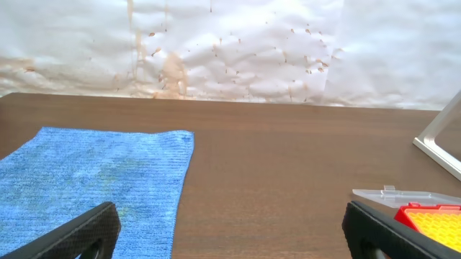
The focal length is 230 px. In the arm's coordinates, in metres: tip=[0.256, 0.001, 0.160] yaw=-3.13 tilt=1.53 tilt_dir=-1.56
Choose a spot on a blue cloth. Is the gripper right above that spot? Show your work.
Blue cloth: pixel (77, 168)
Going straight down, the gripper lands: below the picture
Error right in the picture ≈ -0.234 m
Error up in the picture ≈ 0.202 m
Picture right, in the arm's axes = (cos(yaw), sin(yaw)) = (cos(-3.13), sin(-3.13)) = (-1.000, -0.012)
Picture up, in the arm's axes = (-sin(yaw), cos(yaw)) = (0.012, -1.000)
Move = error right × picture right + error up × picture up = -0.234 × (-1.000, -0.012) + 0.202 × (0.012, -1.000) = (0.236, -0.199) m
Goal = tip + move = (0.256, 0.001) + (0.236, -0.199) = (0.492, -0.198) m
Distance to move = √(0.236² + (-0.199)²) = 0.309 m
Lined up (within 0.02 m)? 0.309 ≥ 0.02, so no
